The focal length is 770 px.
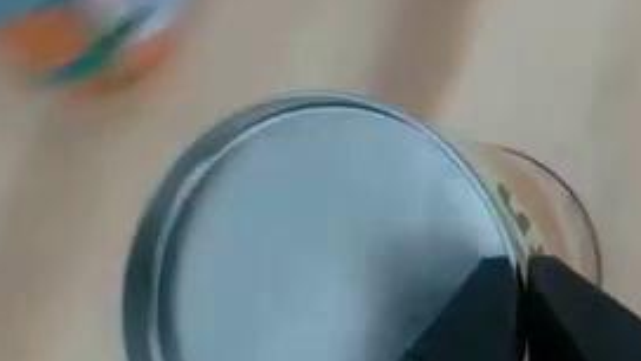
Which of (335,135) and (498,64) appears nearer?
(335,135)

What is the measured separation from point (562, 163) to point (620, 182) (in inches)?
0.79

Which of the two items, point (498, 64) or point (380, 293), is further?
point (498, 64)

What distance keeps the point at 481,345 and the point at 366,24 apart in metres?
0.210

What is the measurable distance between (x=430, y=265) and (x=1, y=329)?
0.205 meters

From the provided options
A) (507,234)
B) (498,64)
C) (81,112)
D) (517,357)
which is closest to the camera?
(517,357)

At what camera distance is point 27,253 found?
279 millimetres

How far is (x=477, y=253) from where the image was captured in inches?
4.29

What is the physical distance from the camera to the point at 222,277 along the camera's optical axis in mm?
127

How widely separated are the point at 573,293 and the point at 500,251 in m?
0.019

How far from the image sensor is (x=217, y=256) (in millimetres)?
127

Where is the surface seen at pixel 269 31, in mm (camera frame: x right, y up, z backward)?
(-17, 54, -281)

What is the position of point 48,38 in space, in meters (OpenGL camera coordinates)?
(-0.084, 0.045, -0.255)

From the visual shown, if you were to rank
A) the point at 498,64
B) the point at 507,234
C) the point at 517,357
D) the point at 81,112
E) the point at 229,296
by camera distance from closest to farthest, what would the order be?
the point at 517,357
the point at 507,234
the point at 229,296
the point at 498,64
the point at 81,112

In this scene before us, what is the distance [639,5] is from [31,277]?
22.8 centimetres

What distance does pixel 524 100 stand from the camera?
25.2cm

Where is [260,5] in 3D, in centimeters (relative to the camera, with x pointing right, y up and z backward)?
(-2.1, 6.4, -28.5)

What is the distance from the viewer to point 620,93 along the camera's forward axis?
0.245 m

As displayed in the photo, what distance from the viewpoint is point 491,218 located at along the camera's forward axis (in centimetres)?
11.0

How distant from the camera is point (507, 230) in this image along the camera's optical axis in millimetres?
107

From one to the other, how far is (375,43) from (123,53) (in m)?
0.086

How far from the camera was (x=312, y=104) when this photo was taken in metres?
0.122
